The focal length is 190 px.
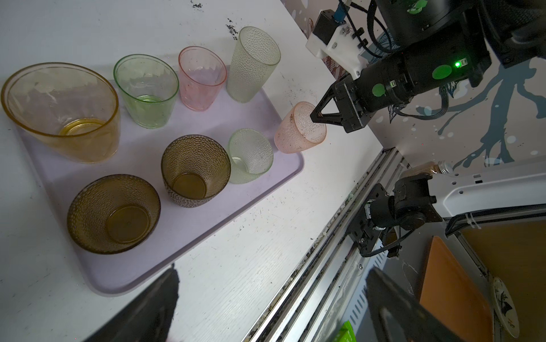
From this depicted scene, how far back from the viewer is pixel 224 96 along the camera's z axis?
399 mm

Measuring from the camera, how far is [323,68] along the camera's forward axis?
63.5cm

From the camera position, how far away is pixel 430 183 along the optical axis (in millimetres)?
360

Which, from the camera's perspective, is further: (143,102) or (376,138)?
(376,138)

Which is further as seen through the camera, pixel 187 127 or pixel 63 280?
pixel 187 127

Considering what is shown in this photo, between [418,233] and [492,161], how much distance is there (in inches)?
10.31

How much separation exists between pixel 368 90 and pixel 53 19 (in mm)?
485

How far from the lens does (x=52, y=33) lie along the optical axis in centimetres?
29.1

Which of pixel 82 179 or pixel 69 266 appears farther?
pixel 82 179

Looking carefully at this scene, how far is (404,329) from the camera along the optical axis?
70 mm

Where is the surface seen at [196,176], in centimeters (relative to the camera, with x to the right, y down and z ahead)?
(-12.3, 1.5, 31.1)

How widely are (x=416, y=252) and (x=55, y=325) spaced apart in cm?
69.2

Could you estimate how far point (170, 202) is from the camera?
0.936 feet

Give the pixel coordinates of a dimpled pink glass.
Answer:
(295,136)

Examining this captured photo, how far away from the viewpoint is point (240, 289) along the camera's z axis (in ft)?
0.955

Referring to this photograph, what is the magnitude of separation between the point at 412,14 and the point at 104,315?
0.427m

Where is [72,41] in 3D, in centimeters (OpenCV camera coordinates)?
(-31.4, -18.3, 30.1)

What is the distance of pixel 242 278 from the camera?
0.975ft
